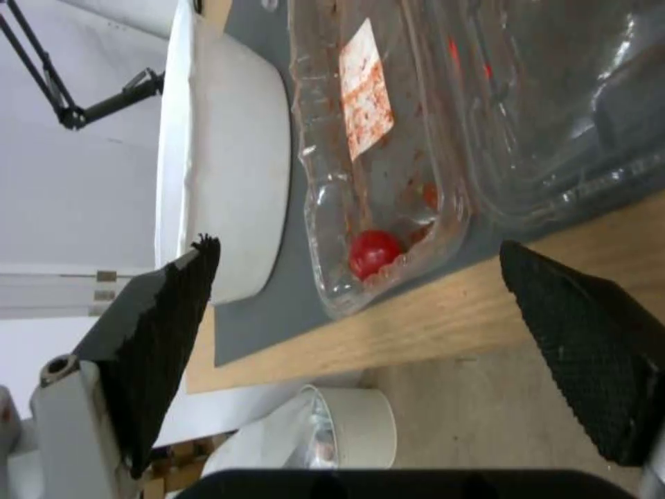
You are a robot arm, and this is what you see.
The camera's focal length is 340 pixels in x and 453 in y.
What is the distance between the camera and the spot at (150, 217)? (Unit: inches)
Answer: That's 45.1 inches.
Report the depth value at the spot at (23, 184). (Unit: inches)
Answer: I'd say 36.1 inches.
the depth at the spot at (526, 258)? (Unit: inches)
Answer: The camera is 4.2 inches from the spot at (526, 258).
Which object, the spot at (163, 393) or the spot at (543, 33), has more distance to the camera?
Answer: The spot at (543, 33) sits farther back.
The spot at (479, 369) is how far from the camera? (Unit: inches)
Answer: Around 38.8 inches.
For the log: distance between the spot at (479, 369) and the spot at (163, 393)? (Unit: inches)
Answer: Around 40.9 inches.
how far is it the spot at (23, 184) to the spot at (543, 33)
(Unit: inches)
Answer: Approximately 48.2 inches.
